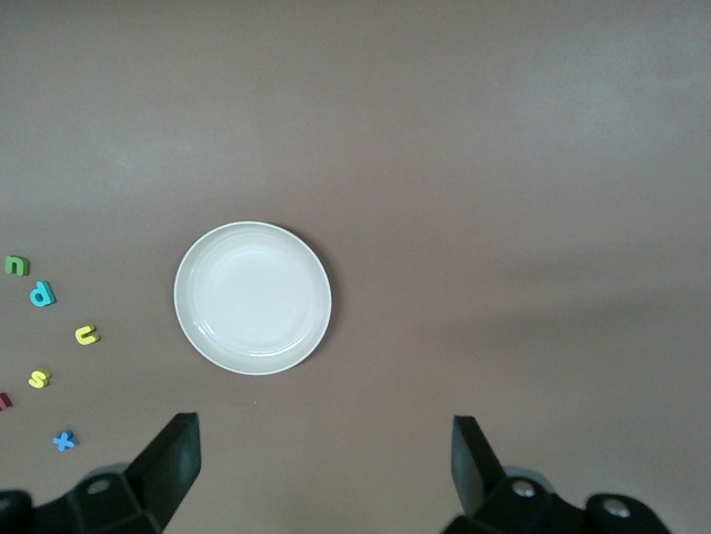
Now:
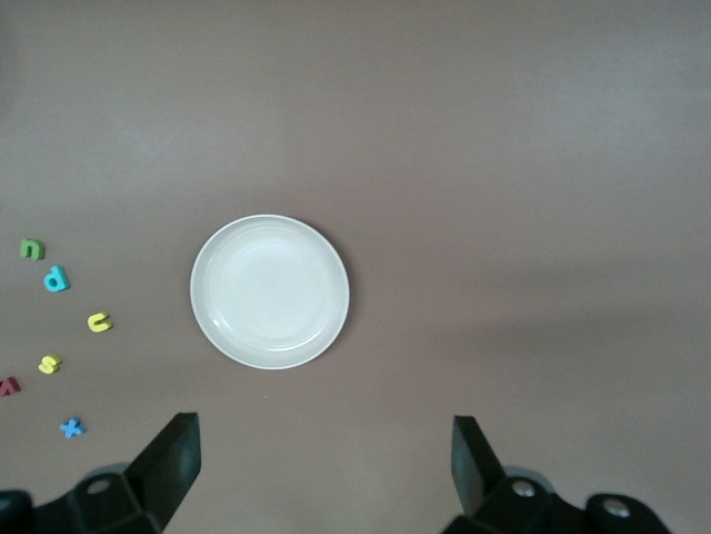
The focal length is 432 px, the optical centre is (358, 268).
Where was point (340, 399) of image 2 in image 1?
[329, 402]
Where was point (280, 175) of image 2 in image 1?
[258, 181]
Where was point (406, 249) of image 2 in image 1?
[386, 250]
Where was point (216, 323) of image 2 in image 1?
[201, 331]
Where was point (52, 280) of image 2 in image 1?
[38, 295]
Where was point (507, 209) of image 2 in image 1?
[485, 206]
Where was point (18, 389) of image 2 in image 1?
[9, 405]
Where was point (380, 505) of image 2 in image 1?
[374, 506]
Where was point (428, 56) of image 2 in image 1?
[399, 56]
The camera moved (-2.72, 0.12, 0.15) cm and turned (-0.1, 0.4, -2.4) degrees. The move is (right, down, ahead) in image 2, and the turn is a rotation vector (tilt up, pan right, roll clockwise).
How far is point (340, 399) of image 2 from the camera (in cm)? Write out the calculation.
Match in image 1: (329, 402)
Lens distortion: small
Without the rotation = (329, 402) rotated by (0.1, -0.4, 2.4) degrees = (320, 400)
Disparity in x = 320 - 340 = -20 px
Pixels from centre = 320 - 358 = -38 px
Depth = (focal length * move right - pixels from centre * move ahead) / disparity = (432 * (-2.72) - (-38) * 0.15) / (-20) = (-1175.04 - (-5.7)) / (-20) = -1169.34 / (-20) = 58.5 cm
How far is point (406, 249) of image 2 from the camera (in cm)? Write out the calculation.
Match in image 1: (386, 250)
Lens distortion: small
Without the rotation = (386, 250) rotated by (0.1, -0.4, 2.4) degrees = (384, 250)
Disparity in x = 384 - 406 = -22 px
Pixels from centre = 384 - 358 = 26 px
Depth = (focal length * move right - pixels from centre * move ahead) / disparity = (432 * (-2.72) - 26 * 0.15) / (-22) = (-1175.04 - 3.9) / (-22) = -1178.94 / (-22) = 53.6 cm
